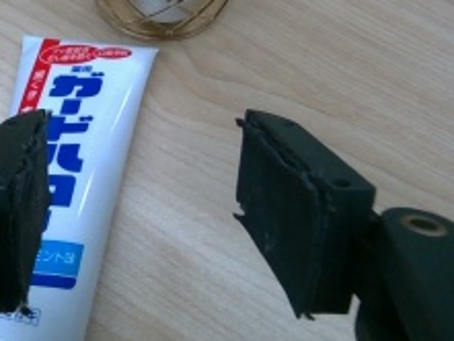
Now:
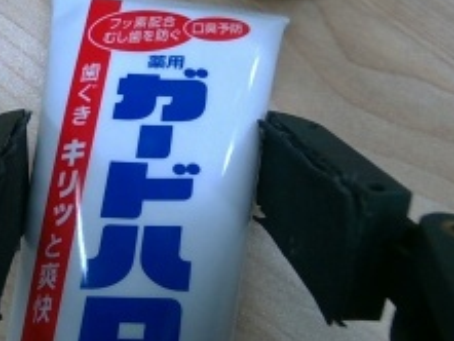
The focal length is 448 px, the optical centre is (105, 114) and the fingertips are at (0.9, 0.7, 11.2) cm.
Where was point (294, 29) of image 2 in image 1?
[167, 57]
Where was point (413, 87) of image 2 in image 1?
[239, 88]
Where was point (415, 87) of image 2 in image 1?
[240, 88]
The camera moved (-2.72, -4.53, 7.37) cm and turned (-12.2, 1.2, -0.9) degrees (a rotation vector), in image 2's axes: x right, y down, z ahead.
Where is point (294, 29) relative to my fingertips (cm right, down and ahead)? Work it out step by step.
Match in image 1: (167, 57)
Lens distortion: small
Corrected for the turn = (167, 57) rotated by (12.2, -1.2, 0.9) degrees = (162, -43)
Parallax in x = 162 − 294 = -132 px
Pixels from centre = 162 − 105 = 57 px
Depth = (focal length × move right − pixels from centre × move ahead) / parallax = (448 × (-2.72) − 57 × 7.37) / (-132) = (-1218.56 − 420.09) / (-132) = -1638.65 / (-132) = 12.4 cm
Right of the camera = (x − centre x) × depth / focal length = (294 − 105) × 12.4 / 448 = 5.2 cm
Down from the camera = (y − centre y) × depth / focal length = (29 − 114) × 12.4 / 448 = -2.4 cm
From the fingertips = (right, down, depth) − fingertips = (5.2, -2.4, 12.4) − (0.9, 0.7, 11.2) = (4.3, -3.1, 1.2) cm
Between the fingers? no
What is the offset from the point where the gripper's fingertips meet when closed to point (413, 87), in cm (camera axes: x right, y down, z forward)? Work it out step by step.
Match in image 1: (239, 88)
Lens distortion: small
Corrected for the turn = (239, 88) rotated by (12.2, -1.2, 0.9) degrees = (235, -8)
Parallax in x = 235 − 413 = -178 px
Pixels from centre = 235 − 105 = 130 px
Depth = (focal length × move right − pixels from centre × move ahead) / parallax = (448 × (-2.72) − 130 × 7.37) / (-178) = (-1218.56 − 958.1) / (-178) = -2176.66 / (-178) = 12.2 cm
Right of the camera = (x − centre x) × depth / focal length = (413 − 105) × 12.2 / 448 = 8.4 cm
Down from the camera = (y − centre y) × depth / focal length = (87 − 114) × 12.2 / 448 = -0.7 cm
From the fingertips = (right, down, depth) − fingertips = (8.4, -0.7, 12.2) − (0.9, 0.7, 11.2) = (7.5, -1.4, 1.0) cm
Between the fingers? no
